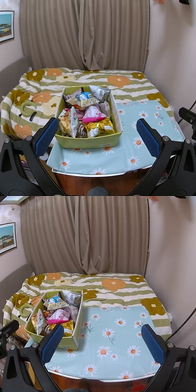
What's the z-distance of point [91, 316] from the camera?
approx. 53cm
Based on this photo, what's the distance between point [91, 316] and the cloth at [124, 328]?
approx. 20cm
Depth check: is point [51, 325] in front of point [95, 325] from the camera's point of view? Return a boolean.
true
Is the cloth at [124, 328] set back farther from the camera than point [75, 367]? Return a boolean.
true
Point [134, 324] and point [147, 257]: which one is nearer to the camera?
point [134, 324]
